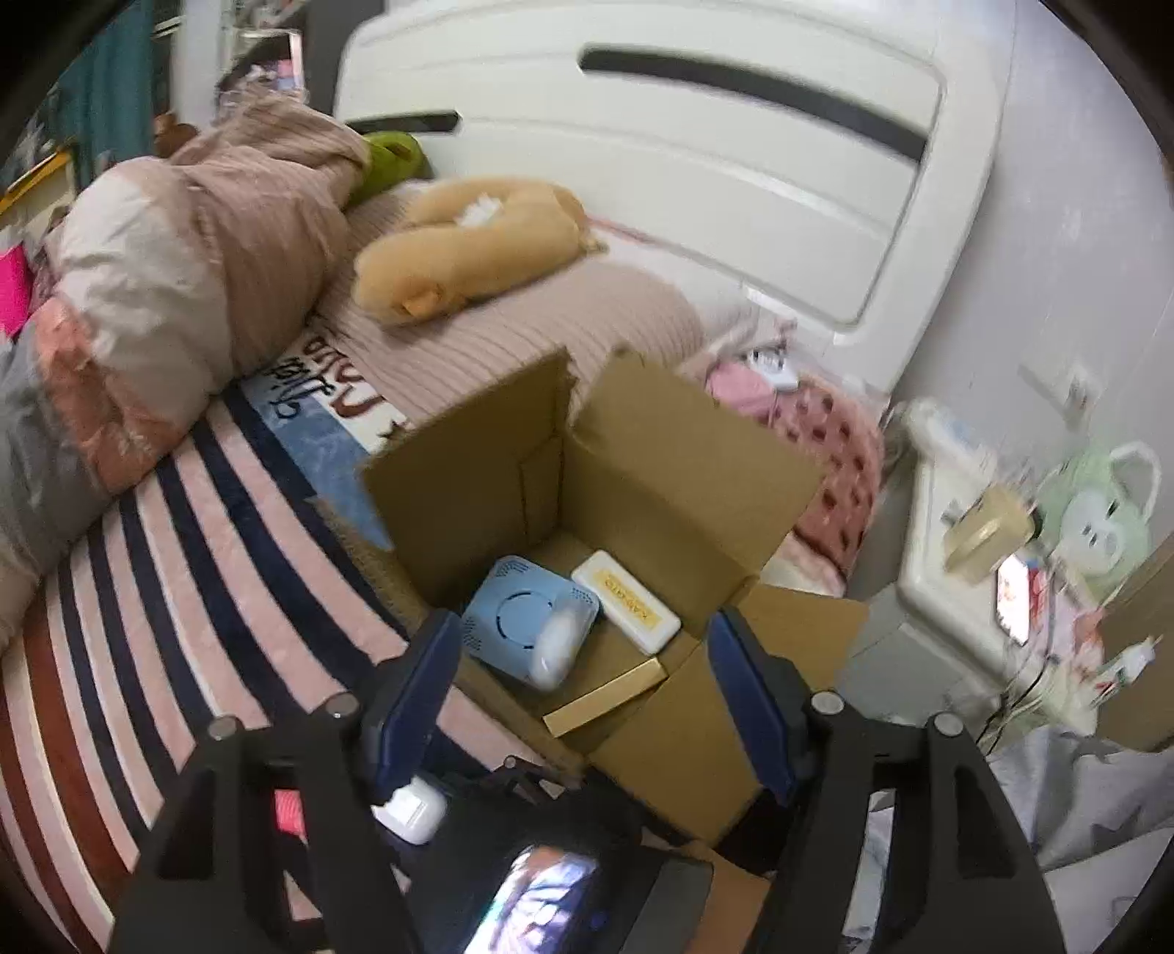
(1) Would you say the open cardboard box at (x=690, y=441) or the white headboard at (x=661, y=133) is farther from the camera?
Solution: the white headboard
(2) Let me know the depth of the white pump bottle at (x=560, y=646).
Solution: 28.0 cm
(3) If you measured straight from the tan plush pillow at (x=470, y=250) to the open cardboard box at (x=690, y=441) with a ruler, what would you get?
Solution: 33.4 cm
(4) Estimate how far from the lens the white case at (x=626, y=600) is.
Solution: 31.5 cm
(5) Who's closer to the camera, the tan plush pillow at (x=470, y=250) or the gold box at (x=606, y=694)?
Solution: the gold box
